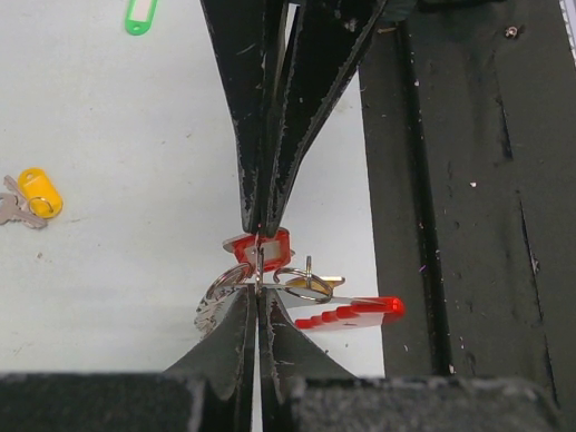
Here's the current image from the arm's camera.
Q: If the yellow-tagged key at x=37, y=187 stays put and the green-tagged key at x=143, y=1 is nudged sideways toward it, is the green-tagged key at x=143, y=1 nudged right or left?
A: Left
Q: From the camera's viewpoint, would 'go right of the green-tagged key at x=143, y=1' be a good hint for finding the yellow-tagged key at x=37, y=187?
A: No
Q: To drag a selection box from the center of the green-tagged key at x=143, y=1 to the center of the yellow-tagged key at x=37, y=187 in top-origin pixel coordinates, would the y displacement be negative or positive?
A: Positive
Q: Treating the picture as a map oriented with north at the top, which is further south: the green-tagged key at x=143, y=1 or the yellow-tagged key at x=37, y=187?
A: The yellow-tagged key
